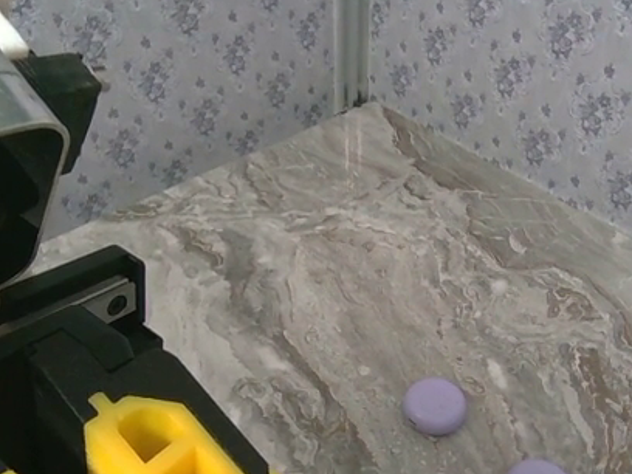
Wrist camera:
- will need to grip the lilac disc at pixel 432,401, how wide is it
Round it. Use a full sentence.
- To fit around the lilac disc at pixel 432,401, the fingers should spread 5cm.
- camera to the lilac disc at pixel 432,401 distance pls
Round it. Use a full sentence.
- Looking through the camera, the lilac disc at pixel 432,401 is about 48cm away.
